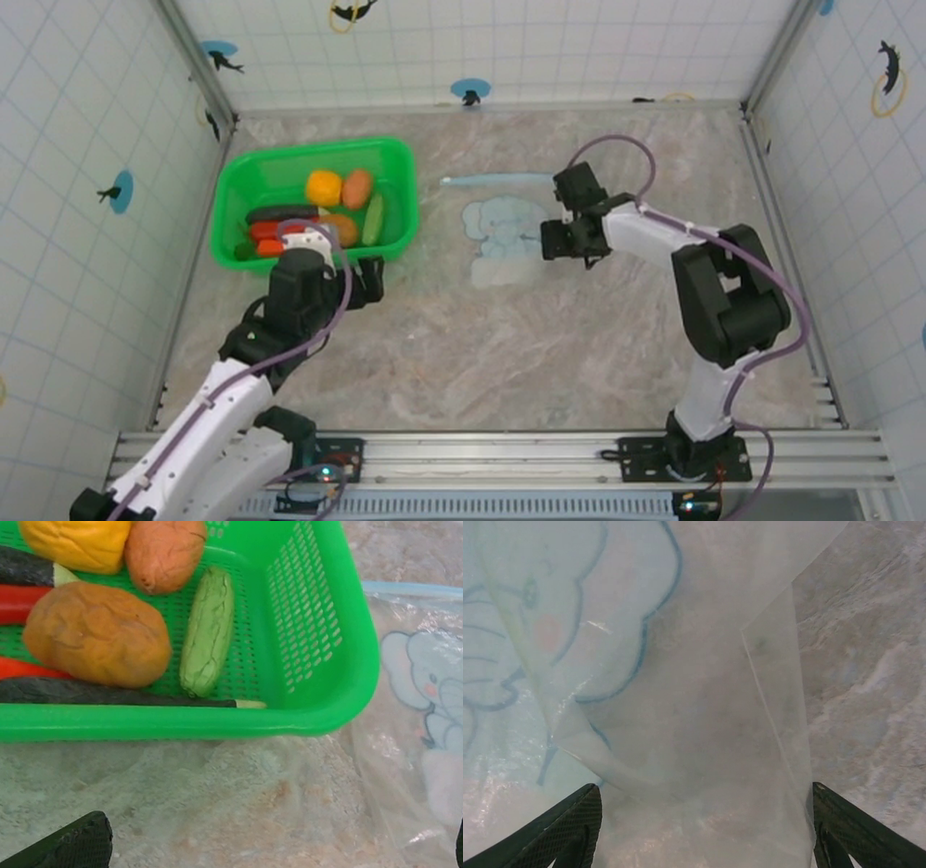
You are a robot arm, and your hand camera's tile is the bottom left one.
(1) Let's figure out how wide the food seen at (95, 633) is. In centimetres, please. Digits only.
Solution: 5.9
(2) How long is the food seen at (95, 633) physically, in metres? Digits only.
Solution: 0.085
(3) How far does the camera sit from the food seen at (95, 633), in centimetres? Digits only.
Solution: 20.8
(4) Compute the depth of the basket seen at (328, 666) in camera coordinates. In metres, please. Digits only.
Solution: 0.245
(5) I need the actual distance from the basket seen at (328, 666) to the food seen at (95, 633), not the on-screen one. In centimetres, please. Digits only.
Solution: 14.4
